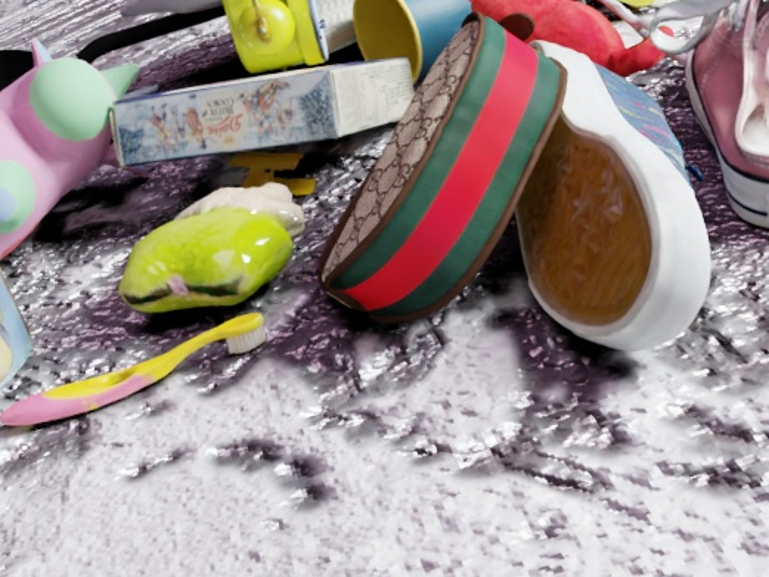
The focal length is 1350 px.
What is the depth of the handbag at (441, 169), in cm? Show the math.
Opposite edges: (530, 43), (368, 314)
Actual size across the line of sight ≈ 15.6 cm
Size in the image = √((530 − 368)² + (314 − 43)²) = 316 px
Depth = focal length × actual size / size in the image = 1350 × 15.6 / 316 = 66.6 cm
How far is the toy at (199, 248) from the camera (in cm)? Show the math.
Opposite edges: (132, 308), (295, 202)
Actual size across the line of sight ≈ 10.5 cm
Size in the image = √((295 − 132)² + (308 − 202)²) = 194 px
Depth = focal length × actual size / size in the image = 1350 × 10.5 / 194 = 73.1 cm
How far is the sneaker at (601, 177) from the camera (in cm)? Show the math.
Opposite edges: (624, 78), (601, 345)
Actual size across the line of sight ≈ 12.6 cm
Size in the image = √((624 − 601)² + (345 − 78)²) = 268 px
Depth = focal length × actual size / size in the image = 1350 × 12.6 / 268 = 63.5 cm
